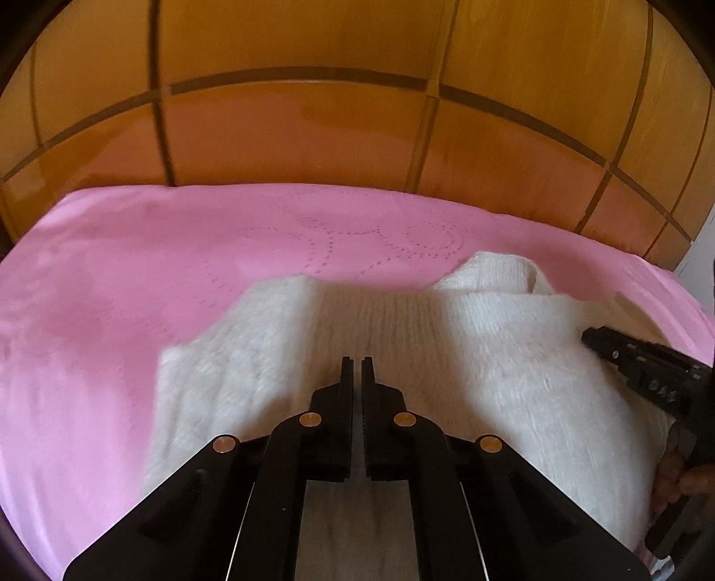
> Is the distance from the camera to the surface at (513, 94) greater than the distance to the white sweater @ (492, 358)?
Yes.
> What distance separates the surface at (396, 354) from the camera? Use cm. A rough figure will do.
14cm.
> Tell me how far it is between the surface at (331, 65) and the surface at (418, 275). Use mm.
266mm.
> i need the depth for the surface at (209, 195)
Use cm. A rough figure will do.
30cm.
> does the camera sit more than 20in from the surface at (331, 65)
No.
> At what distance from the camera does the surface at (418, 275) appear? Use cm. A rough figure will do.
23cm.
